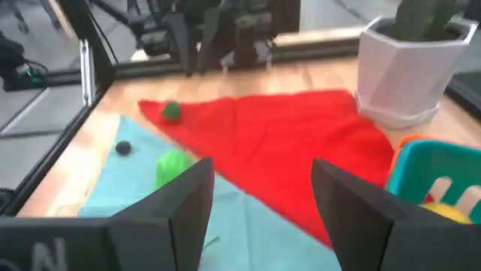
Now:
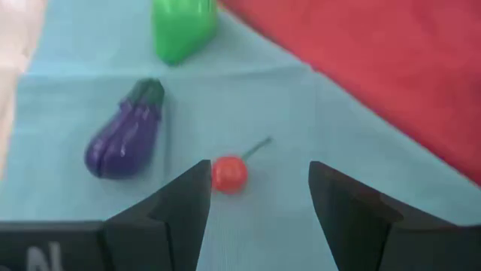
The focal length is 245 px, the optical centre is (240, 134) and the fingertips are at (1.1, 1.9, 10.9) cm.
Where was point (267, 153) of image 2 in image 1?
[216, 248]
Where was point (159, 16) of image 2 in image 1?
[159, 170]
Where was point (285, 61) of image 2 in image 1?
[230, 189]
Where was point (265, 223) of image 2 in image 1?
out of view
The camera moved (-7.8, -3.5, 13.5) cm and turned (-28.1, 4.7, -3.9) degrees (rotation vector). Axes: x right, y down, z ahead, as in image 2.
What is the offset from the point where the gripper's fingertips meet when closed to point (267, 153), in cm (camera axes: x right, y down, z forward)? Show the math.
Match in image 1: (216, 248)
Lens distortion: small
Without the rotation = (216, 248) rotated by (28.1, -4.7, 3.9) degrees = (195, 119)
Disparity in x = 195 - 267 = -72 px
Pixels from centre = 195 - 240 = -45 px
Depth = (focal length × move right - pixels from centre × move ahead) / disparity = (245 × (-7.8) - (-45) × 13.5) / (-72) = (-1911 - (-607.5)) / (-72) = -1303.5 / (-72) = 18.1 cm
Right of the camera = (x - centre x) × depth / focal length = (267 - 240) × 18.1 / 245 = 2.0 cm
Down from the camera = (y - centre y) × depth / focal length = (153 - 134) × 18.1 / 245 = 1.4 cm
From the fingertips = (right, down, depth) - fingertips = (2.0, 1.4, 18.1) - (1.1, 1.9, 10.9) = (0.9, -0.5, 7.2) cm
Is that point where the fingertips would close? no
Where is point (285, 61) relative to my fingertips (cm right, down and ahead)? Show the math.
Match in image 1: (230, 189)
Lens distortion: small
Without the rotation = (230, 189) rotated by (28.1, -4.7, 3.9) degrees = (210, 65)
Disparity in x = 210 - 285 = -75 px
Pixels from centre = 210 - 240 = -30 px
Depth = (focal length × move right - pixels from centre × move ahead) / disparity = (245 × (-7.8) - (-30) × 13.5) / (-75) = (-1911 - (-405)) / (-75) = -1506 / (-75) = 20.1 cm
Right of the camera = (x - centre x) × depth / focal length = (285 - 240) × 20.1 / 245 = 3.7 cm
Down from the camera = (y - centre y) × depth / focal length = (61 - 134) × 20.1 / 245 = -6.0 cm
From the fingertips = (right, down, depth) - fingertips = (3.7, -6.0, 20.1) - (1.1, 1.9, 10.9) = (2.6, -7.9, 9.2) cm
Is that point where the fingertips would close? no
